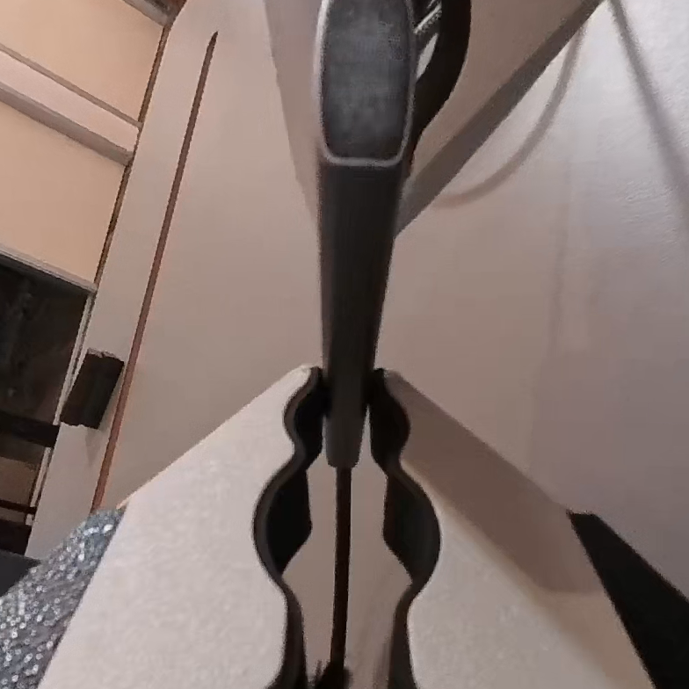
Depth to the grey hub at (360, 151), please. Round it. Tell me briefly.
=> Estimated at 3in.
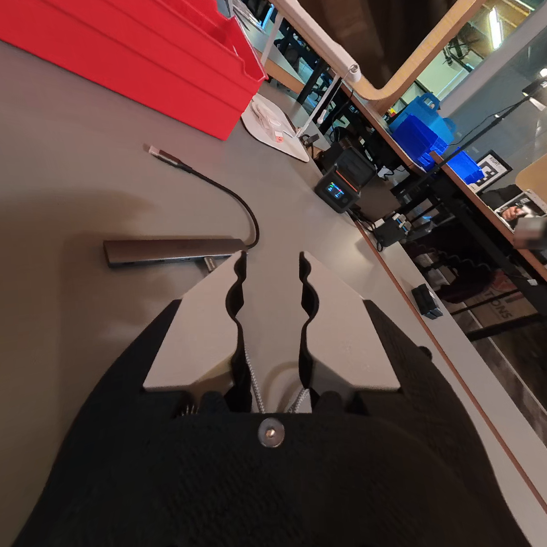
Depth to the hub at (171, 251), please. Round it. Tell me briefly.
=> Estimated at 8in.
